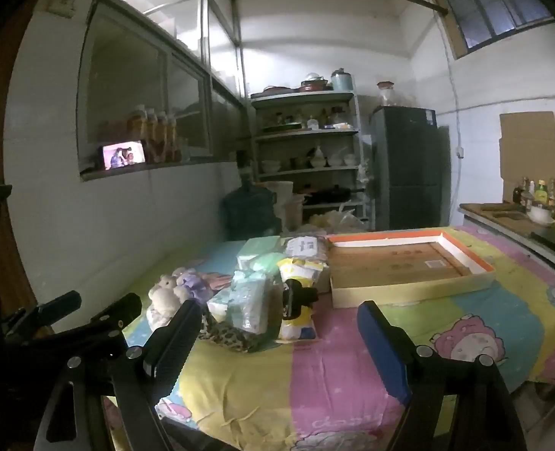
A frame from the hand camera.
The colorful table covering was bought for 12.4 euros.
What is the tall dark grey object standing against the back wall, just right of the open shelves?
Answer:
It is a refrigerator.
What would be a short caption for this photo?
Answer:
Gripper facing a colorful, cluttered table
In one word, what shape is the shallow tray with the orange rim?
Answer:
Rectangular
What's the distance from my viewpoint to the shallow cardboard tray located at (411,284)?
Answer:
approx. 0.28 metres
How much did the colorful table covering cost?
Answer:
It cost 12.4 euros.
